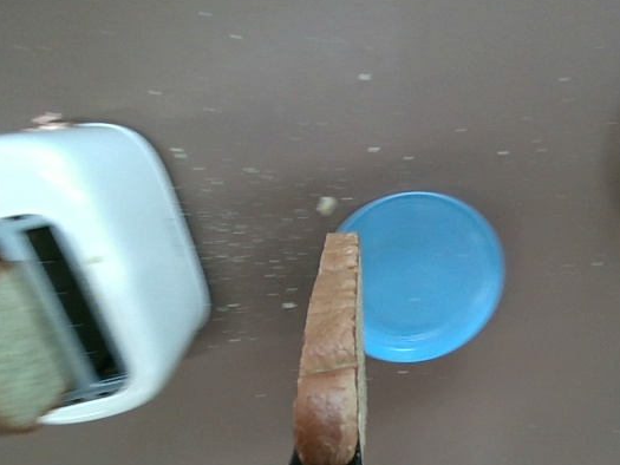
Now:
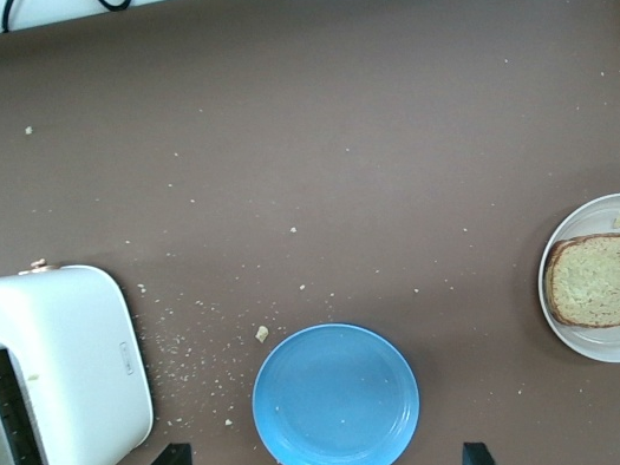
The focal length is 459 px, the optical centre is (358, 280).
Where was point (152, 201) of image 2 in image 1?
[183, 37]
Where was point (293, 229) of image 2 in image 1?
[363, 76]
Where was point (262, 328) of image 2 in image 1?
[325, 199]
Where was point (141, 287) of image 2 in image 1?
[175, 151]
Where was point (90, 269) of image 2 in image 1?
[113, 128]
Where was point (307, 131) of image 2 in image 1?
out of view
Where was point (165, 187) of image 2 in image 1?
[199, 17]
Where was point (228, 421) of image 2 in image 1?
[289, 305]
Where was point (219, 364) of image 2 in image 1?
[276, 241]
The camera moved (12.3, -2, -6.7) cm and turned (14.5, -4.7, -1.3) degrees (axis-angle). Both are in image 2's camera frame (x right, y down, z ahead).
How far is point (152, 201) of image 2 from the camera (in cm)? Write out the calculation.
Same point in image 1: (183, 37)
Lens distortion: small
With the camera's turn undone = (183, 37) rotated by (-14.5, 4.7, 1.3) degrees = (242, 172)
Disparity in x = 242 − 152 = 90 px
Pixels from centre = 242 − 358 = -116 px
Depth = (focal length × move right − pixels from centre × move ahead) ÷ disparity = (459 × 12.3 − (-116) × (-6.7)) ÷ 90 = (5645.7 − 777.2) ÷ 90 = 4868.5 ÷ 90 = 54.1 cm
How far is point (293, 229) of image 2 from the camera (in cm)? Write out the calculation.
Same point in image 1: (363, 76)
Lens distortion: small
With the camera's turn undone = (363, 76) rotated by (-14.5, 4.7, 1.3) degrees = (402, 204)
Disparity in x = 402 − 293 = 109 px
Pixels from centre = 402 − 358 = 44 px
Depth = (focal length × move right − pixels from centre × move ahead) ÷ disparity = (459 × 12.3 − 44 × (-6.7)) ÷ 109 = (5645.7 − (-294.8)) ÷ 109 = 5940.5 ÷ 109 = 54.5 cm
